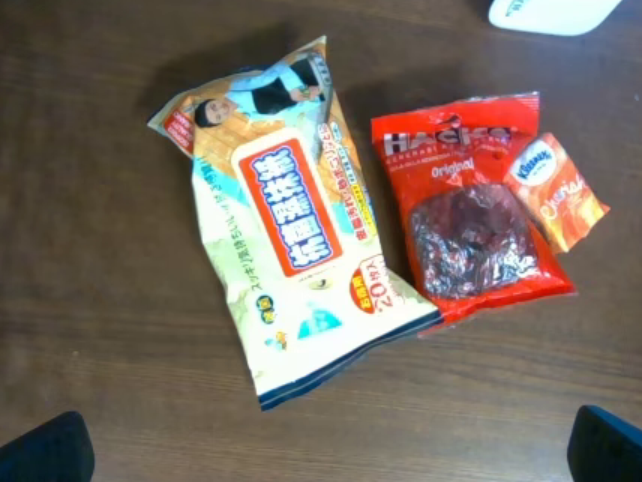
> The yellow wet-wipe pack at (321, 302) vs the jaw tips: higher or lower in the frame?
higher
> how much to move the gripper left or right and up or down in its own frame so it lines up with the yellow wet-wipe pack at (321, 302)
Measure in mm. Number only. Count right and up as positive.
-8, -96
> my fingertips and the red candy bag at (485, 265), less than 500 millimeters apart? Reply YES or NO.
YES
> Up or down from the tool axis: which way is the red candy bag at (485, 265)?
down
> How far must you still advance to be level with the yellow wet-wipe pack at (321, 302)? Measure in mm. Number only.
213
